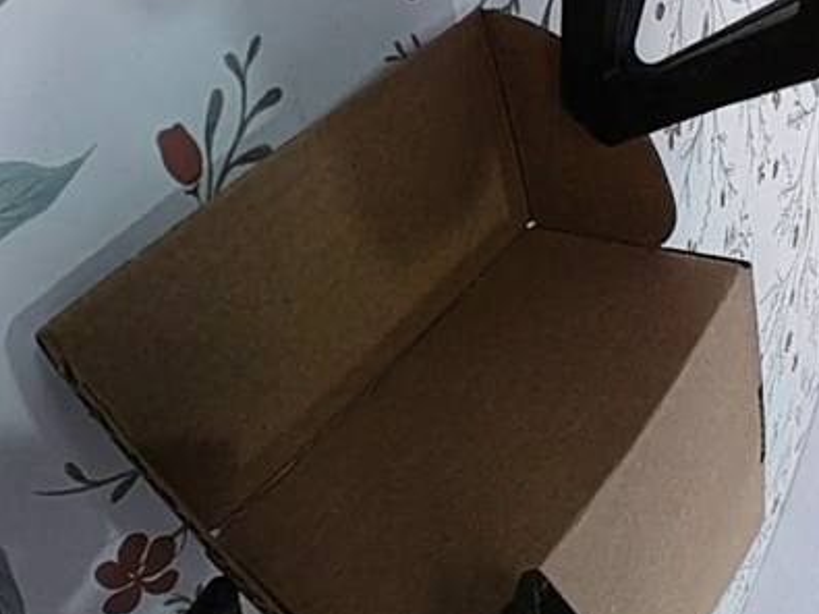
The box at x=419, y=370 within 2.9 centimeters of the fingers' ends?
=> no
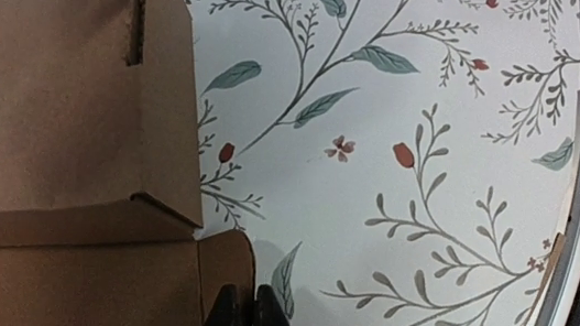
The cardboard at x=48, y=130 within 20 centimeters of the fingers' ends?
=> yes
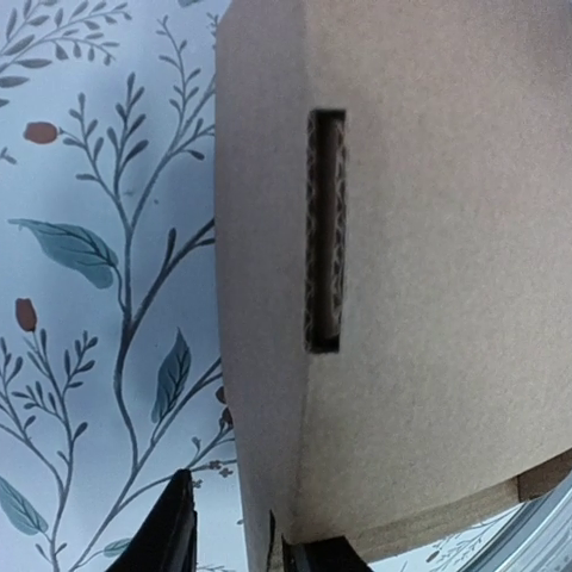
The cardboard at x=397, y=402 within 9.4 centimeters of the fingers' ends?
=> yes
